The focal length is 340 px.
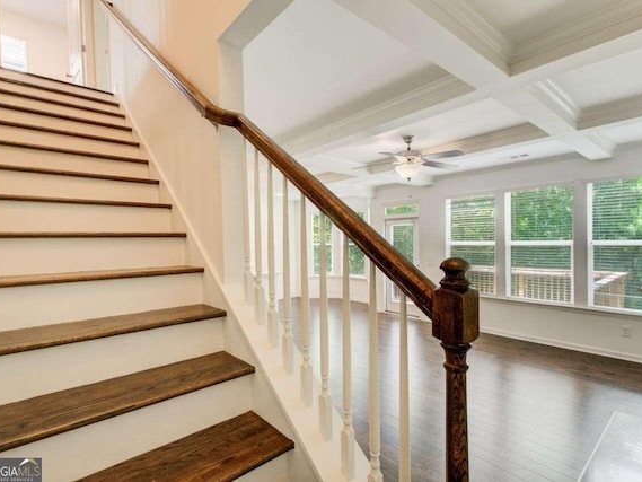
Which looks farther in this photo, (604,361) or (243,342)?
(604,361)

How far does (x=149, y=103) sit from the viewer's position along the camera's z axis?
95.0 inches

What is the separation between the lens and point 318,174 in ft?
20.3

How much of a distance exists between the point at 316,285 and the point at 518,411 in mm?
6087

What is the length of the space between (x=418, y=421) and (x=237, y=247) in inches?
89.1

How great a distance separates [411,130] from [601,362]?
3.71 metres

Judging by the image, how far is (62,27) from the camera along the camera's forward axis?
6.19m

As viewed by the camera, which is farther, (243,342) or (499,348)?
(499,348)

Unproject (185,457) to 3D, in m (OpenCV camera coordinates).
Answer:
(-0.41, 0.66, 1.05)

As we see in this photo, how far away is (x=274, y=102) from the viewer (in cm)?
324

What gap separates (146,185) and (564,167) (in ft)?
17.2

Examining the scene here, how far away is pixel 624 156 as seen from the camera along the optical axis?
4156 mm

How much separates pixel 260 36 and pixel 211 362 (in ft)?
6.59

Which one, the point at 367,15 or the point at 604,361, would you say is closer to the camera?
the point at 367,15

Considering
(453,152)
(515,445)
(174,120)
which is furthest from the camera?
(453,152)

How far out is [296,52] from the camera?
237 cm

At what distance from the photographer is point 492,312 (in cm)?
557

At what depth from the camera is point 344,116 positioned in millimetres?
3342

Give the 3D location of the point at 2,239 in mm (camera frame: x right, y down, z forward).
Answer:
(-1285, -5, 1417)

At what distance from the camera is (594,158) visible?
429cm

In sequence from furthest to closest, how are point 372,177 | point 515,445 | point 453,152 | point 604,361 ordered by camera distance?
1. point 372,177
2. point 604,361
3. point 453,152
4. point 515,445

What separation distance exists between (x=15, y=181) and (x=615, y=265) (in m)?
5.92

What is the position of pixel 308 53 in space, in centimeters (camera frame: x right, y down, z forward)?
(-8, -131, 238)
